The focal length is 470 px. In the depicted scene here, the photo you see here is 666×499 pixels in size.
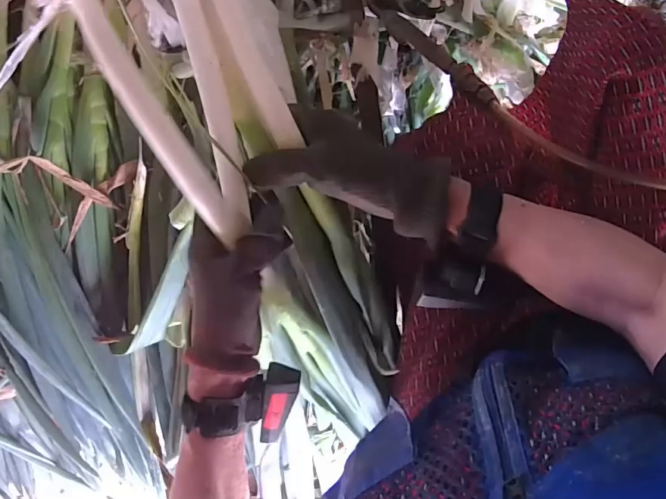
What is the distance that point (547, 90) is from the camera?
47.9 centimetres

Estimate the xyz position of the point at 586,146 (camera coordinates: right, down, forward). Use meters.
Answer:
(0.240, -0.085, 0.379)

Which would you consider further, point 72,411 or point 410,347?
point 72,411

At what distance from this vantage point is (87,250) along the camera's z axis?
1.651ft

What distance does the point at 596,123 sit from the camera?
35.8 centimetres

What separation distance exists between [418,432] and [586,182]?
269 millimetres

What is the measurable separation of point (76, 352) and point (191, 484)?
260 mm

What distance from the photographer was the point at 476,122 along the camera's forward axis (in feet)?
1.355

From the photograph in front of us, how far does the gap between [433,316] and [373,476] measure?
0.589ft

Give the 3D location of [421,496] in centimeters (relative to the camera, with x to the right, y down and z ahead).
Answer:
(5.9, 14.1, 24.2)

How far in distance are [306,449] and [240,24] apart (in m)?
0.520

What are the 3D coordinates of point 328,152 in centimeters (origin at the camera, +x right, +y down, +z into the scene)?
(-0.2, -7.0, 33.7)

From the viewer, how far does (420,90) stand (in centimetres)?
71.6

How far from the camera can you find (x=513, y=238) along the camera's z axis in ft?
1.042

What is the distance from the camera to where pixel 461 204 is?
1.068 feet

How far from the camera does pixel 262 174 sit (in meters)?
0.345

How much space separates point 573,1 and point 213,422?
1.708 ft

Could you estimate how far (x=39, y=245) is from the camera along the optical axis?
0.467 m

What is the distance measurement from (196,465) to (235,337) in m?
0.115
